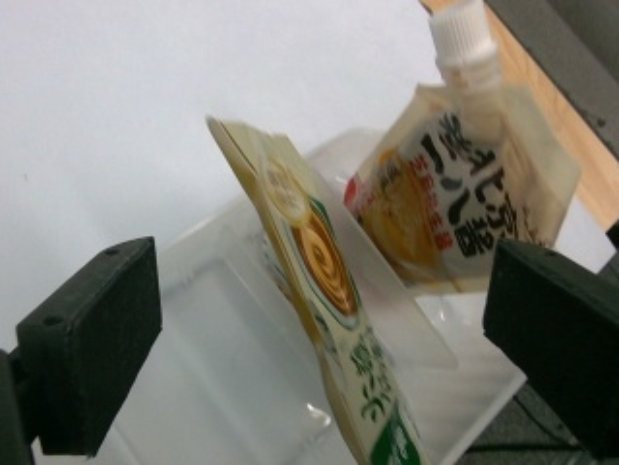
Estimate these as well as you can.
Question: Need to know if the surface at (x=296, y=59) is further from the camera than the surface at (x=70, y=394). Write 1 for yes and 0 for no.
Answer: 1

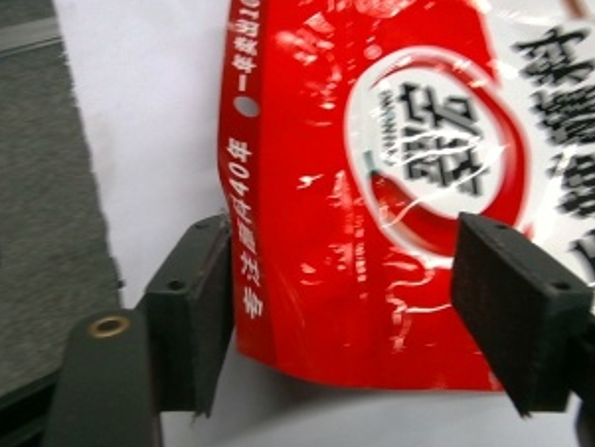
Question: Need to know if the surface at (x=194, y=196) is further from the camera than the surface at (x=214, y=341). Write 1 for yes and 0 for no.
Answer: 1

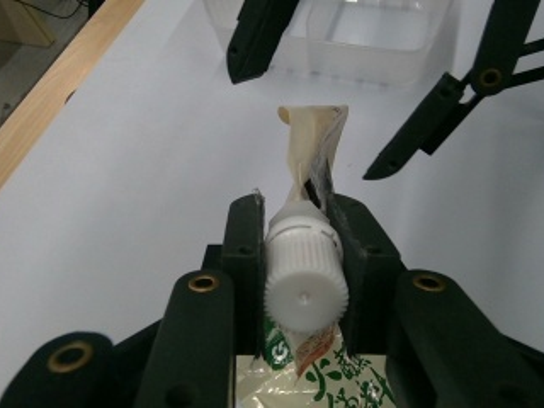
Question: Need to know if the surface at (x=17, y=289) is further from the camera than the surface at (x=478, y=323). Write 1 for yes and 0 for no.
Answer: 1

